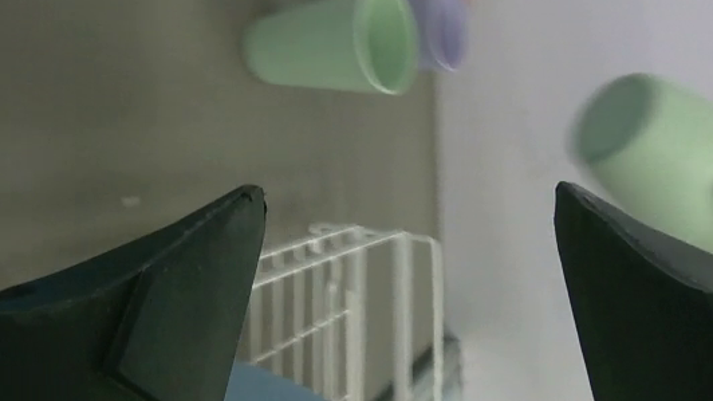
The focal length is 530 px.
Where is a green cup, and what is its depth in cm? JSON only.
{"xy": [350, 40], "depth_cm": 38.9}
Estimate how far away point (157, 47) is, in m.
0.378
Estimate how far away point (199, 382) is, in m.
0.105
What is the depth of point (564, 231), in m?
0.136
